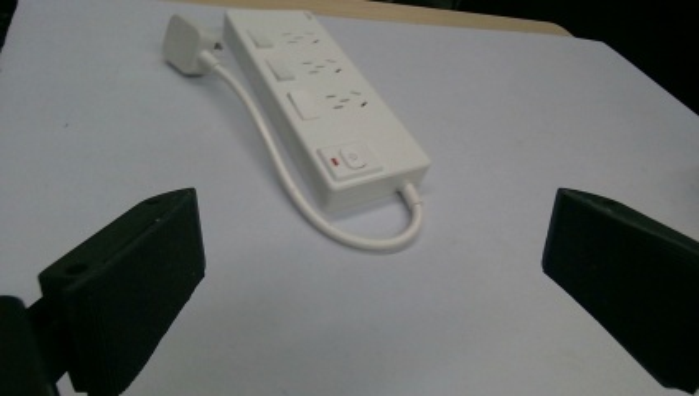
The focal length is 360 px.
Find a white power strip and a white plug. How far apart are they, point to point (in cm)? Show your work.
White power strip: pixel (358, 154), depth ≈ 24.1 cm
White plug: pixel (190, 43), depth ≈ 26.7 cm
Difference across the image ≈ 15.2 cm
Depth difference = 26.7 − 24.1 = 2.6 cm
Straight-line distance = √(difference across the image² + depth difference²) = √(15.2² + 2.6²) = 15.4 cm
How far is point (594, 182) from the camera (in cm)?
34.3
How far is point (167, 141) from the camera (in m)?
0.238
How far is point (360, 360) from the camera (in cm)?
18.5
